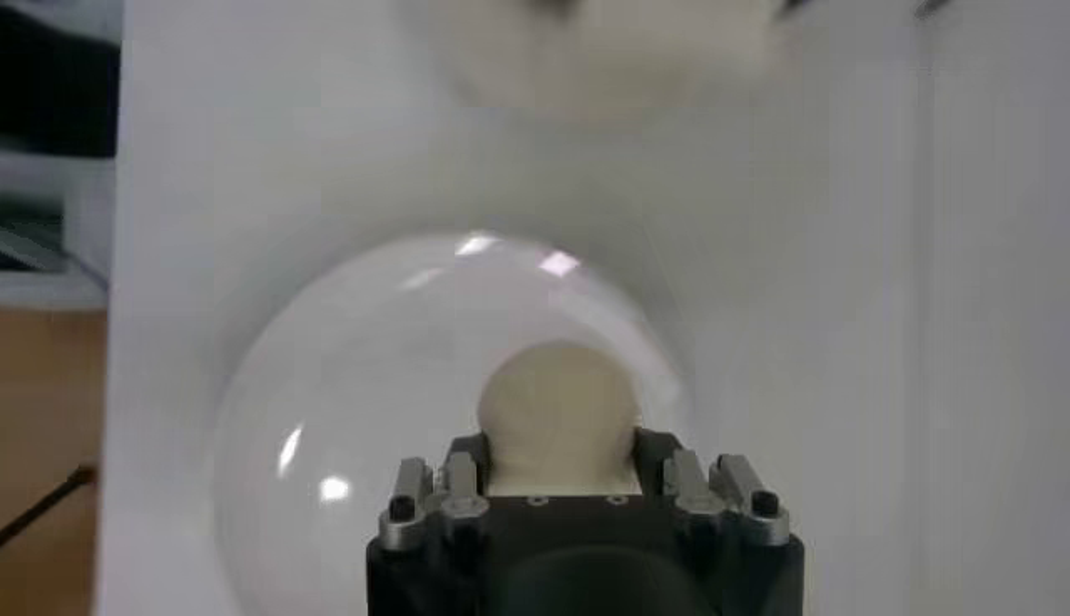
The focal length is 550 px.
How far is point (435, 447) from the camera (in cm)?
37.3
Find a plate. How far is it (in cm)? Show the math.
Position in the image: (336, 436)
Edge pixels: (217, 506), (630, 301)
Span in the image = √((630 − 217)² + (506 − 301)²) = 461 px
Physical span ≈ 29.1 cm
Depth = focal length × physical span / span in the image = 550 × 29.1 / 461 = 34.7 cm
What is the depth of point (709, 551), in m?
0.147
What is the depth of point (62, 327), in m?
0.961
